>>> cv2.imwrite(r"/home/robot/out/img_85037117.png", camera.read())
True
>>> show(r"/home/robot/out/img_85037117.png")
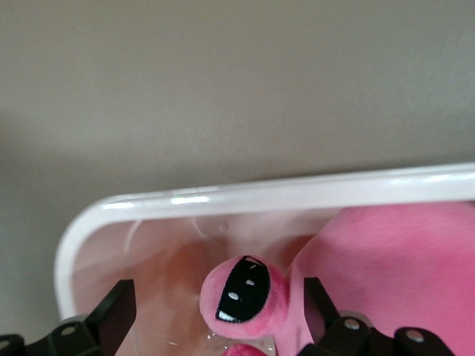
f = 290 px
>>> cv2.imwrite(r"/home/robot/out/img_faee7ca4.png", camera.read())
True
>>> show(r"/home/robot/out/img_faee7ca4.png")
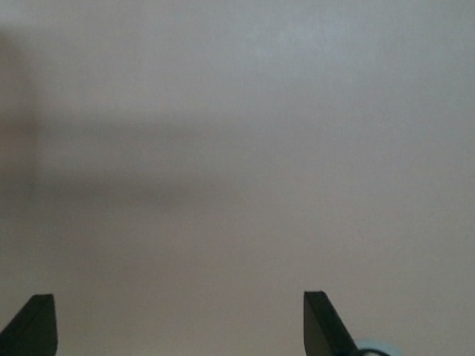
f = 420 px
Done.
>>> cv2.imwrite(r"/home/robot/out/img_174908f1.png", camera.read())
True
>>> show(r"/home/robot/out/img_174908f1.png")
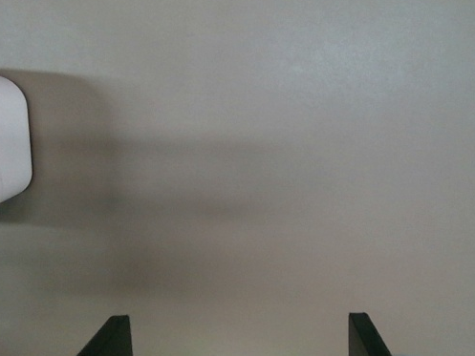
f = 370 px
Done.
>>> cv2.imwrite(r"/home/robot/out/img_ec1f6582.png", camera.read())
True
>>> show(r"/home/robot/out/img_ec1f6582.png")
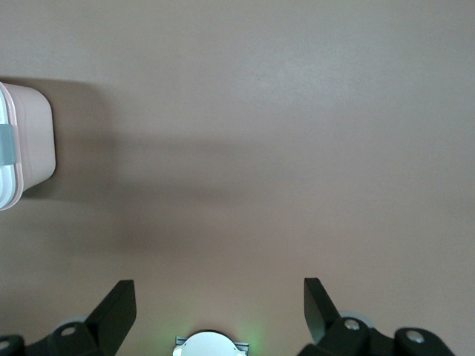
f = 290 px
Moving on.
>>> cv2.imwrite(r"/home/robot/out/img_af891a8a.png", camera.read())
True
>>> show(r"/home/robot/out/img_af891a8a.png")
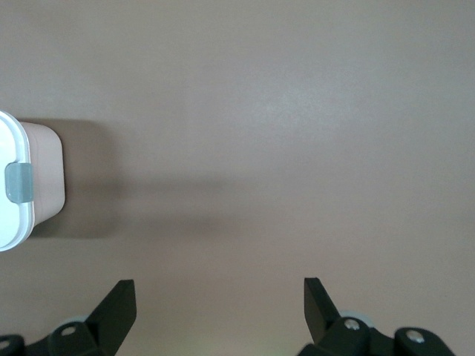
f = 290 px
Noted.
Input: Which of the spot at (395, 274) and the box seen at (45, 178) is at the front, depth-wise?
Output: Of the spot at (395, 274) and the box seen at (45, 178), the lower depth value goes to the box seen at (45, 178).
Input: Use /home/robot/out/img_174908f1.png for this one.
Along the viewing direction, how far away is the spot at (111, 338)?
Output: The spot at (111, 338) appears at a camera distance of 13.4 centimeters.
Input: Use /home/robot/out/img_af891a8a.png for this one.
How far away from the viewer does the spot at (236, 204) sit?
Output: The estimated depth of the spot at (236, 204) from the camera is 61.1 centimeters.
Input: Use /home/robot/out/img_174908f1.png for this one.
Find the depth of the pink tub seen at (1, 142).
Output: The depth at the pink tub seen at (1, 142) is 55.3 centimeters.
